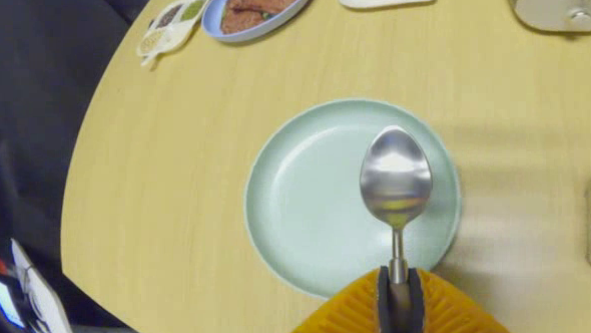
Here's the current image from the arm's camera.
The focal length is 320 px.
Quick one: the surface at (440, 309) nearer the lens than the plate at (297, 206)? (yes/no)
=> Yes.
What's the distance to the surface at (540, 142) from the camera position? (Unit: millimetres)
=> 236 mm.
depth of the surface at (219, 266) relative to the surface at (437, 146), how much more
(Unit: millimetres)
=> 80 mm.
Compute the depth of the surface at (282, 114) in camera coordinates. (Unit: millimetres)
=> 366 mm.
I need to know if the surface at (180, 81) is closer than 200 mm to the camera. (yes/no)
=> No.
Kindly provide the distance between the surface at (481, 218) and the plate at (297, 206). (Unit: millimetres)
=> 171 mm.
